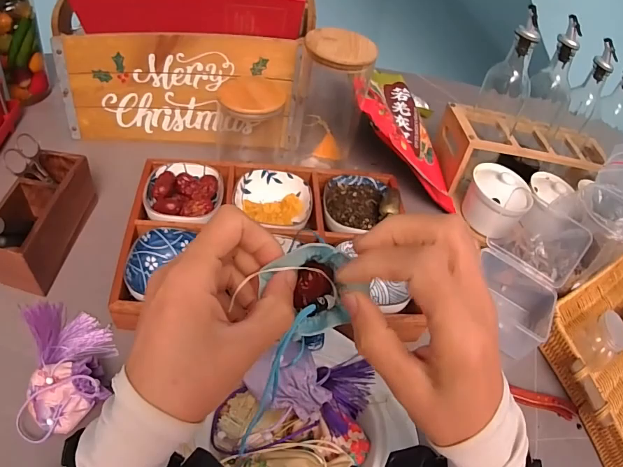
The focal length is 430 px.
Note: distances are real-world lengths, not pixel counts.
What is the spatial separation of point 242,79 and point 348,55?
0.150 metres

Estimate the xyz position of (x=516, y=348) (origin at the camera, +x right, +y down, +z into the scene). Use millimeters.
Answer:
(256, 140, 477)

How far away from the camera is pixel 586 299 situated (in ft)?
1.706

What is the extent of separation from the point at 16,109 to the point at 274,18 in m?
0.483

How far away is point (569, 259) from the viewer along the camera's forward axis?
1.626 feet

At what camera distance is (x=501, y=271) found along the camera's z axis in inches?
20.52

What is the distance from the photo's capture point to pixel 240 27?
48.0cm

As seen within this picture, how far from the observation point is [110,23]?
0.451m

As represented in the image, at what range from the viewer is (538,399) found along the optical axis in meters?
0.420

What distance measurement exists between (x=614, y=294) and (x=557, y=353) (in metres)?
0.194

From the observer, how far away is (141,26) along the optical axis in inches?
18.34

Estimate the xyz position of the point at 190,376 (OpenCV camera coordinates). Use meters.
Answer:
(-0.055, 0.066, 0.185)

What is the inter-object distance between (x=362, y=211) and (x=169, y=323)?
0.359m

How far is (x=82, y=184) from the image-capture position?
1.500 feet

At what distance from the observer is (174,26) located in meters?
0.472

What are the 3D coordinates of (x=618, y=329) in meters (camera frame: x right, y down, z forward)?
(0.378, 0.115, 0.416)
